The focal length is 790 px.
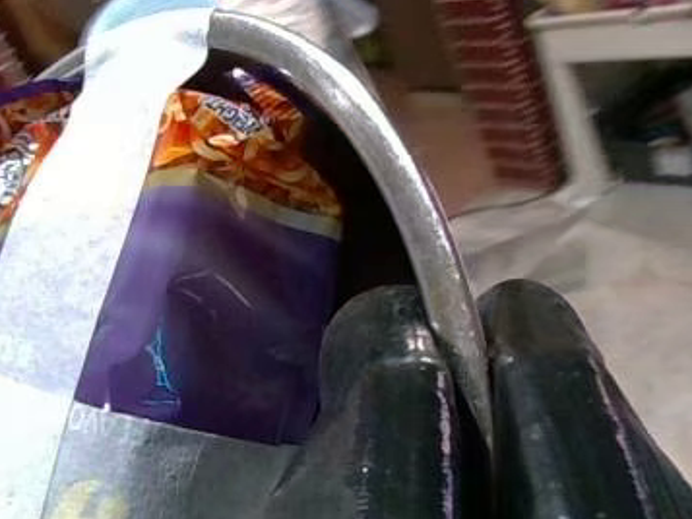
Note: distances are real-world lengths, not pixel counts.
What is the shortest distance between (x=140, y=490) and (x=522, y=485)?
0.062m

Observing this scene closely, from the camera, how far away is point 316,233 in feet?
0.399

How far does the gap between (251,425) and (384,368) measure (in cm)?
4.6

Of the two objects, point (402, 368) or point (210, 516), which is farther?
point (210, 516)

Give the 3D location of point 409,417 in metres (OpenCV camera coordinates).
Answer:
(0.005, 0.013, 0.064)

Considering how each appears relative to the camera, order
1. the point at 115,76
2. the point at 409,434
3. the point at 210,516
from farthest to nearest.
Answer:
the point at 115,76 → the point at 210,516 → the point at 409,434

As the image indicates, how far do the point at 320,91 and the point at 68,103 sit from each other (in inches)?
2.57

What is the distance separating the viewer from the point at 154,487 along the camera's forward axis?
107 mm

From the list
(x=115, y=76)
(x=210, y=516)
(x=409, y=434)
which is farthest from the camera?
(x=115, y=76)

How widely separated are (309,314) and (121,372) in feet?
0.091

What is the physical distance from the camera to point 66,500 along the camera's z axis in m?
0.109

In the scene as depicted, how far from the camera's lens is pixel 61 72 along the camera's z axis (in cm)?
15.9

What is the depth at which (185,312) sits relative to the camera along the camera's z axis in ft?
0.368

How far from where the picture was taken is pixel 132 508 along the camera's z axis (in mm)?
106

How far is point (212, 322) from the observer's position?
113 millimetres

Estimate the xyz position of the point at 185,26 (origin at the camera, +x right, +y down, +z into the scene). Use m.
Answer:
(-0.026, -0.038, 0.132)

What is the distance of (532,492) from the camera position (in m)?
0.062

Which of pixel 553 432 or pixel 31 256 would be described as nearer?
pixel 553 432

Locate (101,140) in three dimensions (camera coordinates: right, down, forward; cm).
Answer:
(-3.9, -1.9, 12.9)

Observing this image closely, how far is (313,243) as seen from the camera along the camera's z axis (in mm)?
121

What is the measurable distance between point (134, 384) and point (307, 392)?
24 mm

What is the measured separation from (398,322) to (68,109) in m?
0.097
